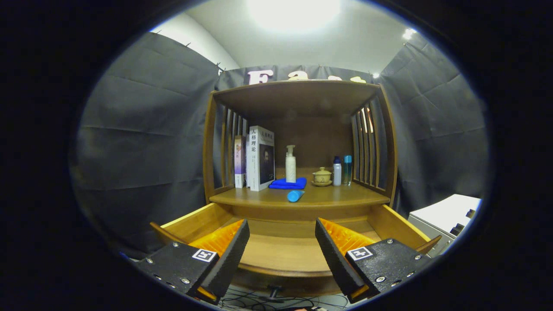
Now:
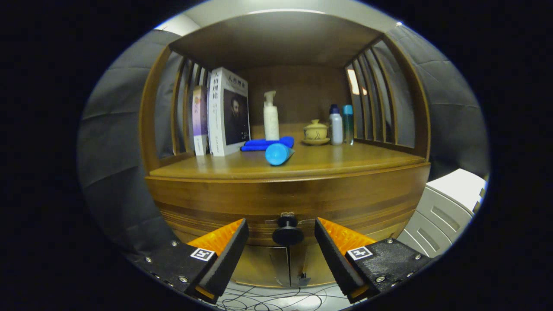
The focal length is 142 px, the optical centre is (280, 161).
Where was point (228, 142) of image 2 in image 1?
[261, 182]
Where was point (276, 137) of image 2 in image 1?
[294, 180]
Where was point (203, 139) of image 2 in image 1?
[242, 177]
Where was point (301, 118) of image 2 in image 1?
[313, 163]
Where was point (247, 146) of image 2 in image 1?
[273, 185]
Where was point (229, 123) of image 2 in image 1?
[262, 169]
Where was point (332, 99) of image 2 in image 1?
[339, 145]
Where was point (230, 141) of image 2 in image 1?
[262, 181]
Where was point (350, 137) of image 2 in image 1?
[348, 179]
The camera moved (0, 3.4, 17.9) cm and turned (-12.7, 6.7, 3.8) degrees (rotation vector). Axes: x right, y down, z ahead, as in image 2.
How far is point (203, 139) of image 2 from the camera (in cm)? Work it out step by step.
Match in image 1: (242, 177)
Lens distortion: too large to triangulate
Depth ~ 34.8 cm
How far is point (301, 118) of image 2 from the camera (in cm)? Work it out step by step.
Match in image 1: (313, 163)
Lens distortion: too large to triangulate
Depth ~ 48.6 cm
